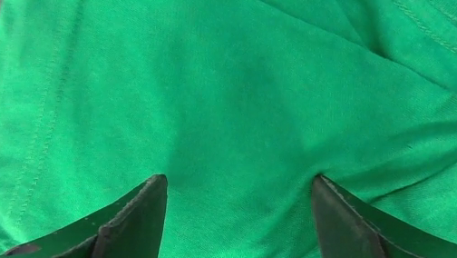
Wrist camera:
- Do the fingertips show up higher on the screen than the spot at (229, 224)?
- yes
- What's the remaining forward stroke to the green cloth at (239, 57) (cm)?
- 3.8 cm
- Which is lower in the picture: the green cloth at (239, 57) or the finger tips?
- the finger tips
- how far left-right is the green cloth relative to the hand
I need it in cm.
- 0.1 cm to the right
